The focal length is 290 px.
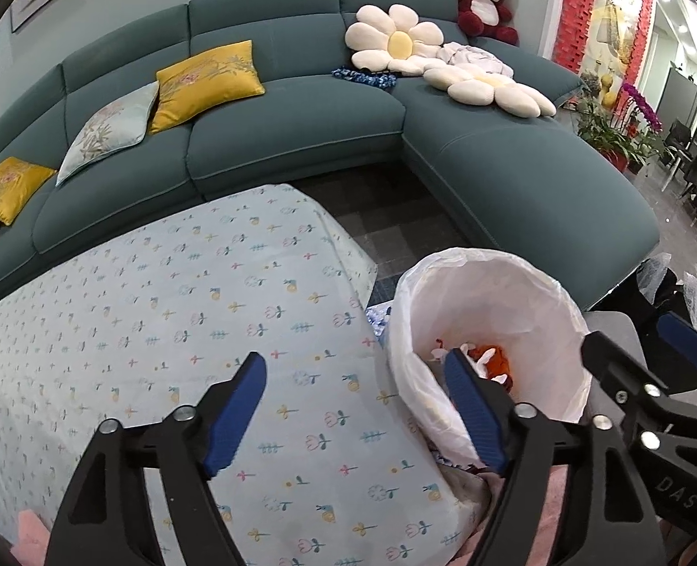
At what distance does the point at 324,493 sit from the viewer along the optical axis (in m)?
0.213

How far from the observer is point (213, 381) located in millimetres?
274

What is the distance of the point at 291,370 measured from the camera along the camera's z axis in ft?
0.933

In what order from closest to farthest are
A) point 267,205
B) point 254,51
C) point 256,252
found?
point 256,252 → point 267,205 → point 254,51

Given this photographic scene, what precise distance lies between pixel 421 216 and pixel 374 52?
783 millimetres

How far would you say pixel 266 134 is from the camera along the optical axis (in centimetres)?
73.2

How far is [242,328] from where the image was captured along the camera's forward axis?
0.312 meters

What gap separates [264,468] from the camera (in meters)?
0.225

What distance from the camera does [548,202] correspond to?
0.509 m

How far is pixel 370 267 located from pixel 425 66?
0.998 meters

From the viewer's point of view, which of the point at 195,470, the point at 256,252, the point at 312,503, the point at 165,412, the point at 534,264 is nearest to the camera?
the point at 195,470

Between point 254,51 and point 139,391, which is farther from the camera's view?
point 254,51

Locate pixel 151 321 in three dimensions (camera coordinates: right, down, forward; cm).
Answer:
(-25.4, 5.2, 31.3)

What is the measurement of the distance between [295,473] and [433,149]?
78.9cm

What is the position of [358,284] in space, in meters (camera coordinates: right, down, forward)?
(0.020, 0.004, 0.563)

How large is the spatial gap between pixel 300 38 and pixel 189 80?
0.542 metres

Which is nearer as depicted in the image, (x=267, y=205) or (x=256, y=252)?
(x=256, y=252)

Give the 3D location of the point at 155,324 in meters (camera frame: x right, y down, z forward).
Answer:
(-0.245, 0.054, 0.311)

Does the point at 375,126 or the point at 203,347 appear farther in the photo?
the point at 375,126

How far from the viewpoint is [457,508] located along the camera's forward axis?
0.660 ft

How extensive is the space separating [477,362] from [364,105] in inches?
31.25

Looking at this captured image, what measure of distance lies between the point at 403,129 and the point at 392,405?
848mm

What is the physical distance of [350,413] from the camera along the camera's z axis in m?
0.258
